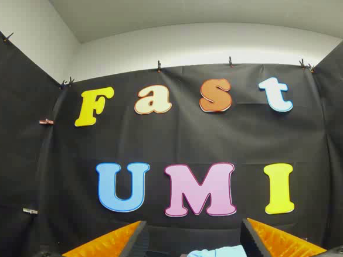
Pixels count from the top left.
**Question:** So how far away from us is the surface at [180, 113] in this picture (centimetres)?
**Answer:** 111.1 centimetres

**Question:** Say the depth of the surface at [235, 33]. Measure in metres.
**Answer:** 1.906 metres

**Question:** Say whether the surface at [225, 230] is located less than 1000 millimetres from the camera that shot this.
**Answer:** yep

